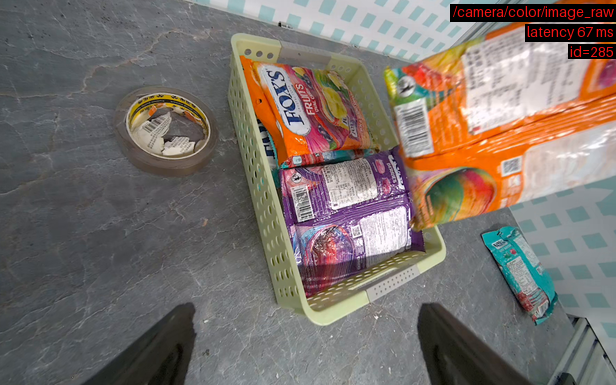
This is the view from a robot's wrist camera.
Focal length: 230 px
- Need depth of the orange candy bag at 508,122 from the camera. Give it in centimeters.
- 15.3 cm
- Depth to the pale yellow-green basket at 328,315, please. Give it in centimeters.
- 19.2 cm
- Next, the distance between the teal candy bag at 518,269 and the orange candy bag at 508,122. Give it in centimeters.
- 46.8 cm
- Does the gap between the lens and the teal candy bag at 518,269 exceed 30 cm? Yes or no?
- Yes
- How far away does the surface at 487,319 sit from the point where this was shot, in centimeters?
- 41.1 cm
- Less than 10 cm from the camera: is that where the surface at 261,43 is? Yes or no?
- No
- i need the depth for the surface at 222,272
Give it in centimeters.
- 24.5 cm
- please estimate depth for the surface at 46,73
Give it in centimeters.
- 23.2 cm
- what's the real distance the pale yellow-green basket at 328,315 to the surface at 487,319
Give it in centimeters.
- 38.0 cm
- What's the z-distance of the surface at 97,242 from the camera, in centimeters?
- 20.6 cm
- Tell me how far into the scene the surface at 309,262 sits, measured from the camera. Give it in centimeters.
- 25.9 cm
